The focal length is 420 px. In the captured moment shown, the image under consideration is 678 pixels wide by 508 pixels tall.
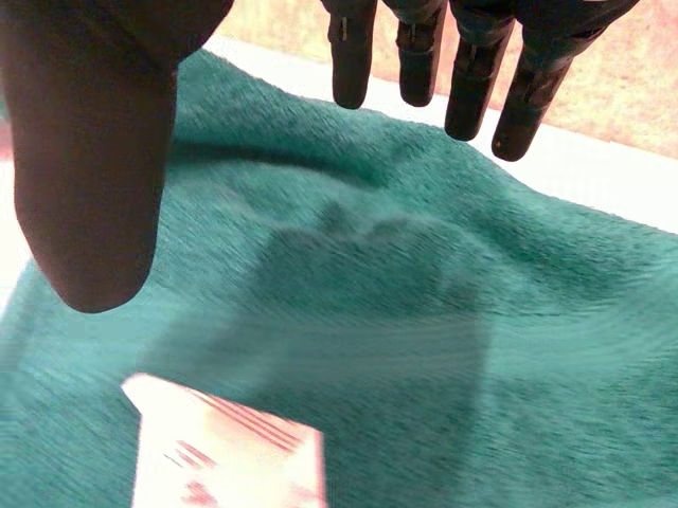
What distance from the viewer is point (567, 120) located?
2.030 ft

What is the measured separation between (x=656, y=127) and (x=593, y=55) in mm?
134

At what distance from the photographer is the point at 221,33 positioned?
79.6 cm

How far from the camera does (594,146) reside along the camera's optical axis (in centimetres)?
58.2

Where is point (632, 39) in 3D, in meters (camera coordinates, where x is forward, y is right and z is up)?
(0.546, 0.393, 0.279)

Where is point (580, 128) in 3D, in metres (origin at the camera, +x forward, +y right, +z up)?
(0.616, 0.364, 0.182)

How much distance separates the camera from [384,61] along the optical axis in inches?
27.37

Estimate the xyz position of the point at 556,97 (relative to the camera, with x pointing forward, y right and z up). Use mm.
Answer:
(613, 328, 226)

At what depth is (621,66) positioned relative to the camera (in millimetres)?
563

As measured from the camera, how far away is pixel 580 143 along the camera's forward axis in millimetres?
581

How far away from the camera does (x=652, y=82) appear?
55.7cm

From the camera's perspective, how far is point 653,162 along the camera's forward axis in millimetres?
560

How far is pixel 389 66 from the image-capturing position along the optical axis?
0.695 meters
